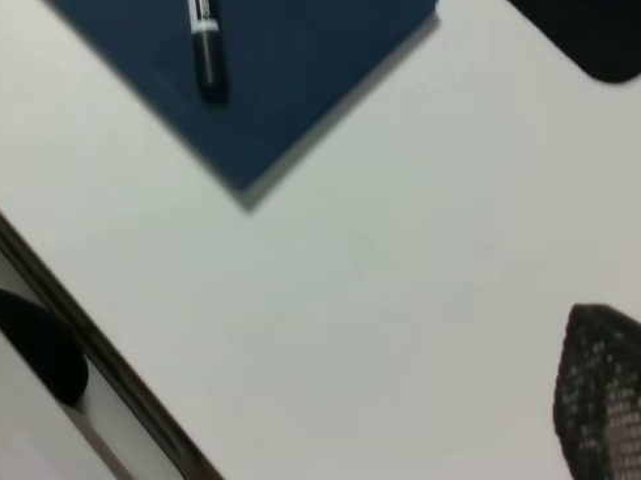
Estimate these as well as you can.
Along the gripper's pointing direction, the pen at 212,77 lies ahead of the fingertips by 30.9 centimetres.
